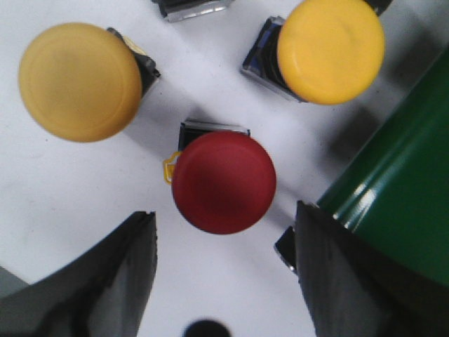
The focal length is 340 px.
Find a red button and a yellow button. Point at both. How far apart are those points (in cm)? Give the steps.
Red button: pixel (223, 182), depth ~ 12.5 cm
Yellow button: pixel (80, 83), depth ~ 11.3 cm
Gap across the image ~ 5.7 cm
Depth gap = 12.5 - 11.3 = 1.2 cm
Distance = sqrt(gap across the image**2 + depth gap**2) = sqrt(5.7**2 + 1.2**2) = 5.8 cm
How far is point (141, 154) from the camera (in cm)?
19.6
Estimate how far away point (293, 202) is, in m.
0.211
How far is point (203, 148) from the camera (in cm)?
12.3
